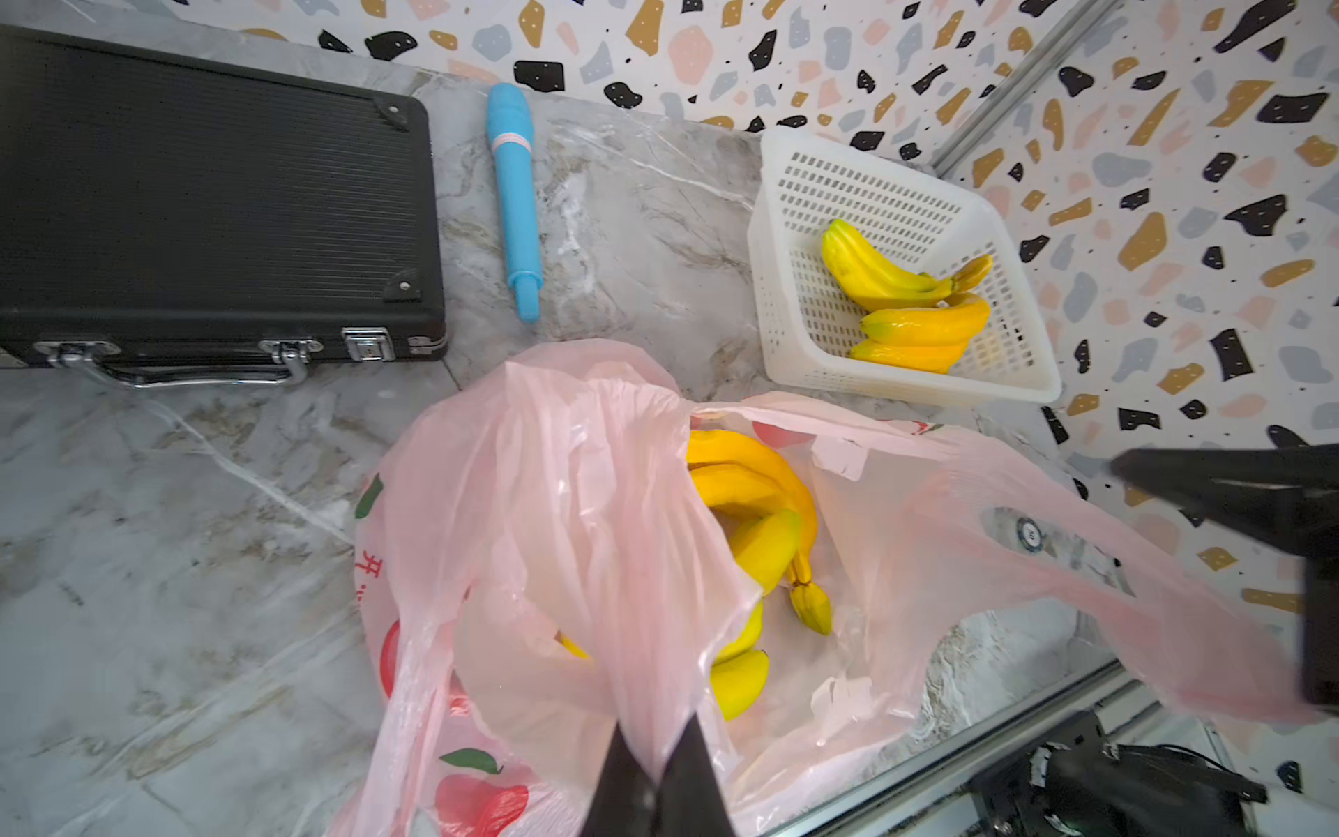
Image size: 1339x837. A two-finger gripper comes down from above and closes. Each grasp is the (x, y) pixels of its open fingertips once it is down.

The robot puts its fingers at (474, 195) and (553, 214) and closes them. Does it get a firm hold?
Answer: Yes

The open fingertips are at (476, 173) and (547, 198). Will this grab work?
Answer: Yes

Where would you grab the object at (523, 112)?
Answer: [[487, 208], [543, 217]]

